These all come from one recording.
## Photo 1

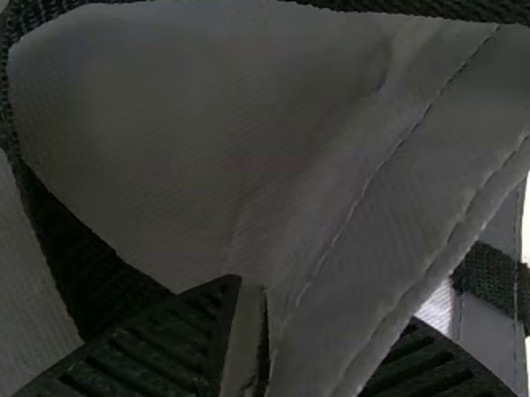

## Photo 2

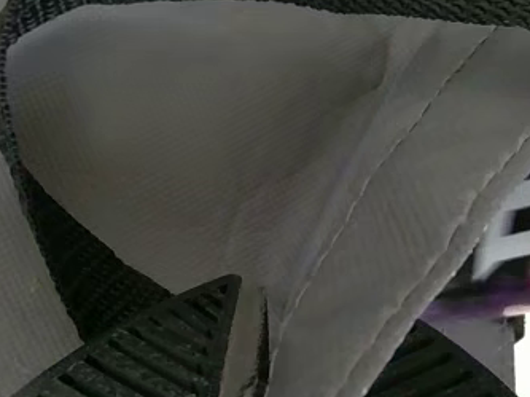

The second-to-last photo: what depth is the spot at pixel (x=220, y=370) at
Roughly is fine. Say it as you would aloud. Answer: Four inches.
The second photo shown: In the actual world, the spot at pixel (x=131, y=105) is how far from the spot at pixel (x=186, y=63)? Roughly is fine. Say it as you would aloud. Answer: One inch.
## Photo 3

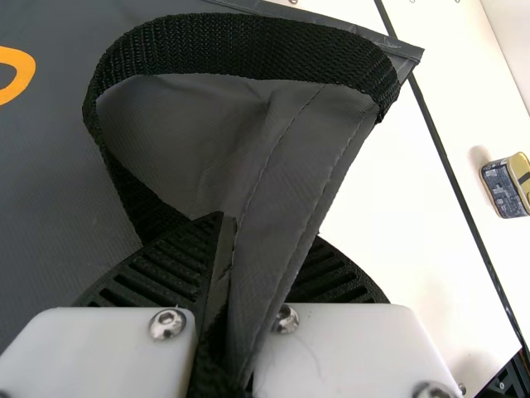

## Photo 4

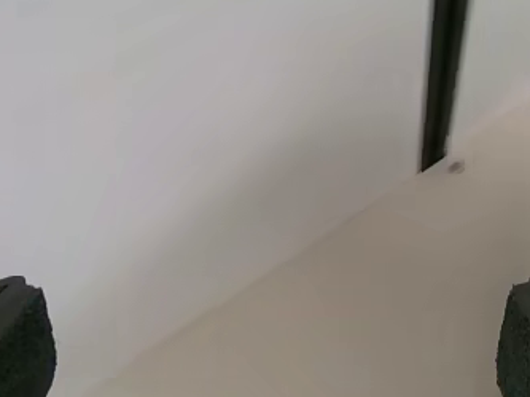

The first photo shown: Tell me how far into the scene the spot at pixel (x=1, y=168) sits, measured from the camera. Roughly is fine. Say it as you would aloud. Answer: Eight inches.
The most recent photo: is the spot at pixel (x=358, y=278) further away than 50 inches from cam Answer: No.
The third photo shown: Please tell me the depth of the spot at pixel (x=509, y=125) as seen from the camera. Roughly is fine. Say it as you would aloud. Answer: Twenty-three inches.
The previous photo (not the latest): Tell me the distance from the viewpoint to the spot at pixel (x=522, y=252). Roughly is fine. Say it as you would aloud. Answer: Twenty inches.
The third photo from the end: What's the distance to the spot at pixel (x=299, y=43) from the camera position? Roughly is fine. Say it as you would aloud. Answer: Ten inches.
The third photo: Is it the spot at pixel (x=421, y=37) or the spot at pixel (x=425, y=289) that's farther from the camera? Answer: The spot at pixel (x=421, y=37).
